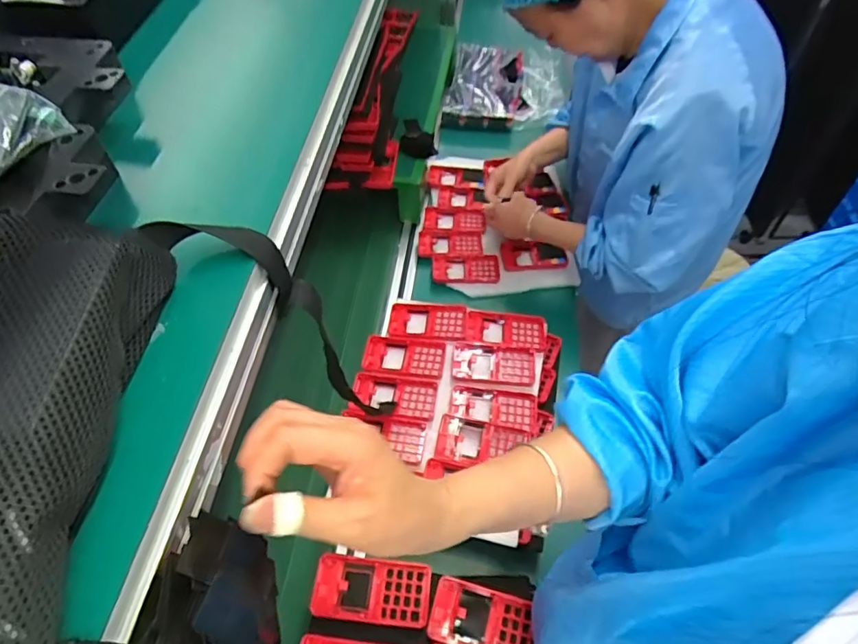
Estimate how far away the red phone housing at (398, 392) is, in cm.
78.3
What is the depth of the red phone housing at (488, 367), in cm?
80.8
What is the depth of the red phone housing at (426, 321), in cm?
85.6
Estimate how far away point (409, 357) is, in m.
0.814
